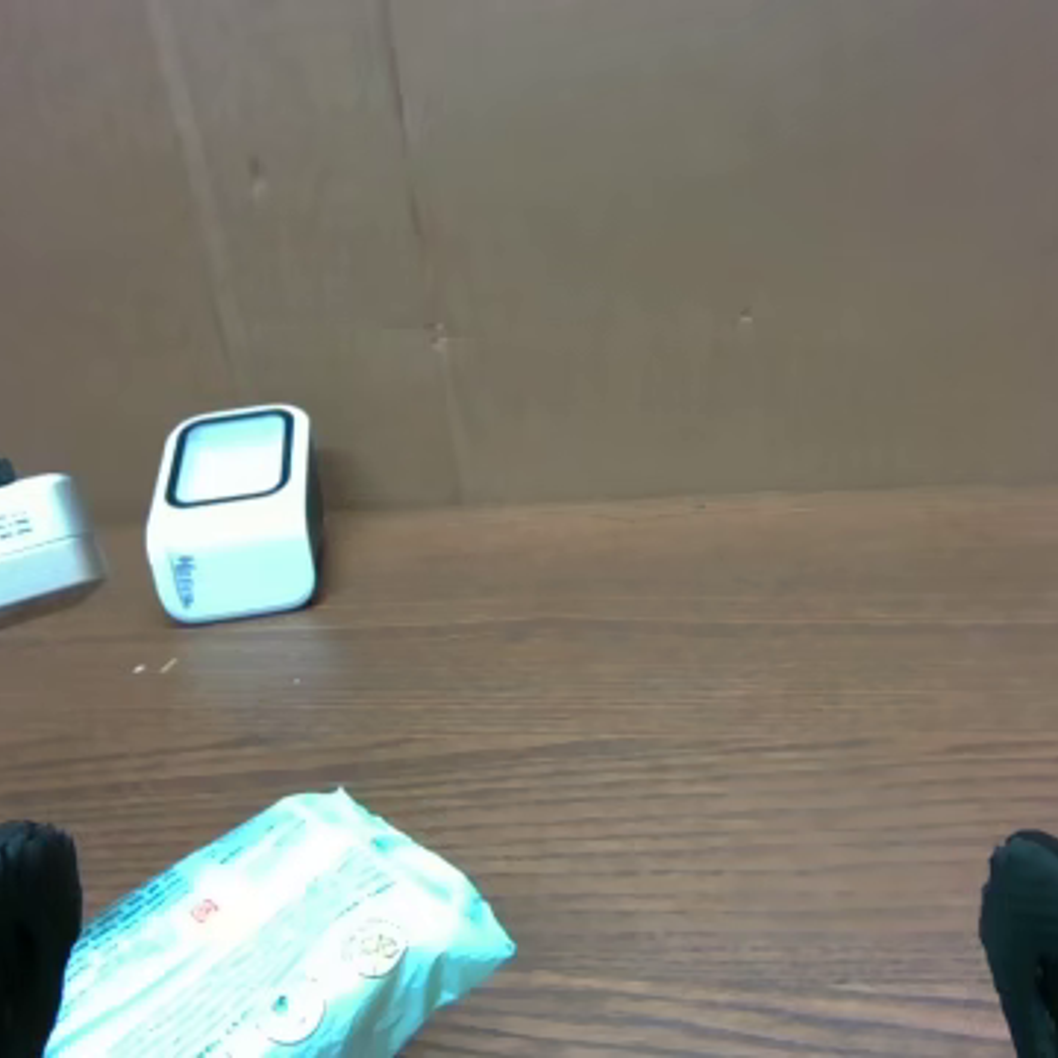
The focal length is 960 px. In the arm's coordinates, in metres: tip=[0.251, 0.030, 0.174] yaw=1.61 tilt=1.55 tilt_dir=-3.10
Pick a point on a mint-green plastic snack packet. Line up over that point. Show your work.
Mint-green plastic snack packet: pixel (289, 950)
Going straight down, the gripper lands: below the picture
Offset right in the picture ≈ -0.058 m
Offset up in the picture ≈ 0.062 m
Picture right, in the arm's axes = (cos(yaw), sin(yaw)) = (cos(1.61), sin(1.61)) = (-0.039, 0.999)
Picture up, in the arm's axes = (-sin(yaw), cos(yaw)) = (-0.999, -0.039)
Move = offset right · picture right + offset up · picture up = -0.058 · (-0.039, 0.999) + 0.062 · (-0.999, -0.039) = (-0.060, -0.060) m
Target = tip + move = (0.251, 0.030) + (-0.060, -0.060) = (0.191, -0.030) m
Distance to move = √((-0.060)² + (-0.060)²) = 0.085 m
Already lined up (within 0.02 m)? 0.085 ≥ 0.02, so no
